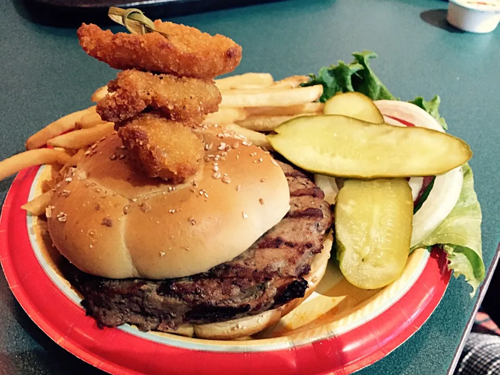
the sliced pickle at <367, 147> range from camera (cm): 31.0
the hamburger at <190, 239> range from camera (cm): 23.9
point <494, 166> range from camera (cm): 38.8
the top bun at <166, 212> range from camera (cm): 24.4
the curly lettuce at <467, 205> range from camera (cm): 30.8
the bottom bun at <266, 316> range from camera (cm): 25.4
